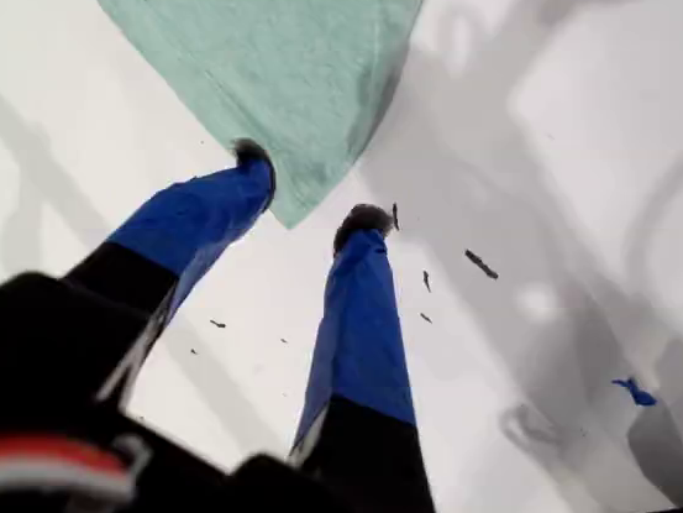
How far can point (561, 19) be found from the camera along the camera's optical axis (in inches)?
7.04

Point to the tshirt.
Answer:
(283, 58)

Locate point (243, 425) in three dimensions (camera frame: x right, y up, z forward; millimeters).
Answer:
(-51, -89, 317)

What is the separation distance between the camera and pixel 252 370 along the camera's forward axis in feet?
0.985

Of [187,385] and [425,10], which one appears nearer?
[425,10]

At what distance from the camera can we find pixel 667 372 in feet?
0.648

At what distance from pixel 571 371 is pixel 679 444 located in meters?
0.040

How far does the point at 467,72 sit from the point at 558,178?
0.148 ft

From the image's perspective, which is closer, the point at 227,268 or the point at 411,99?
the point at 411,99

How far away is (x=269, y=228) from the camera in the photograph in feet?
0.864

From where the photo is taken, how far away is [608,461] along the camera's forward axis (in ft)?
0.715

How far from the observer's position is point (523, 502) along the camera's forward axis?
242mm

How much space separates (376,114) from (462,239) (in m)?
0.054

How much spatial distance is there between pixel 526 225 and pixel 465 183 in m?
0.025

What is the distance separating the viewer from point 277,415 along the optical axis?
29.9 cm

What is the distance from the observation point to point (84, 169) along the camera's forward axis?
331 millimetres

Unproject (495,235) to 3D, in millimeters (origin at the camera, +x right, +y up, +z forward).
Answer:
(54, 7, 211)
